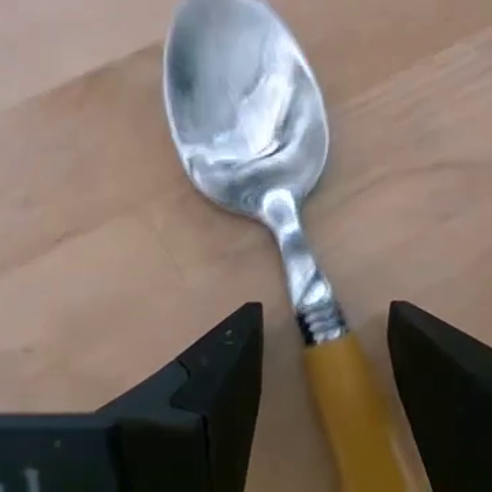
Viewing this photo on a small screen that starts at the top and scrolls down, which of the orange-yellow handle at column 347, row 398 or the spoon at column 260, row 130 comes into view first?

the spoon

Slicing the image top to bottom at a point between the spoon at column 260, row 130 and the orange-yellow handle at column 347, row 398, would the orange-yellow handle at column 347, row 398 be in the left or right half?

right

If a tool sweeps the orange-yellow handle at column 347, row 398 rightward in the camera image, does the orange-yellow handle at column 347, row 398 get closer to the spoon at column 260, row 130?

no

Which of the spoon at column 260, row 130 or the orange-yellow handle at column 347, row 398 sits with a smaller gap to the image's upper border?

the spoon

